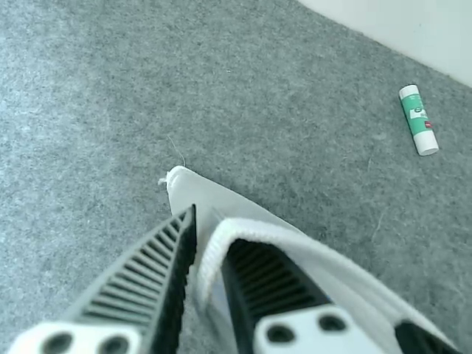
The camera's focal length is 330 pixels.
Report the longest visible dimension of the glue stick near 418,119. Use inches. Roughly is fine. 4 inches.
